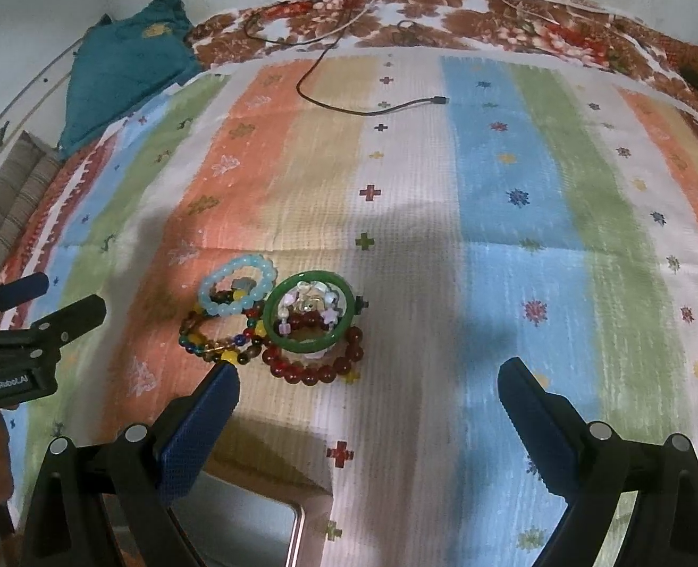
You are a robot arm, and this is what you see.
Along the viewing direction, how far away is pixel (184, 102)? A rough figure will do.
49 cm

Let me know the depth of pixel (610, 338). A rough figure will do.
20 cm

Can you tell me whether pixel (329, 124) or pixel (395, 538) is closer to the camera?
pixel (395, 538)

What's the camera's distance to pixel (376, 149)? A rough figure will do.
34 cm

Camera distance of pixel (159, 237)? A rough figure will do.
33 cm

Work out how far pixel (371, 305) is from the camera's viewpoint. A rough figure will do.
25 cm

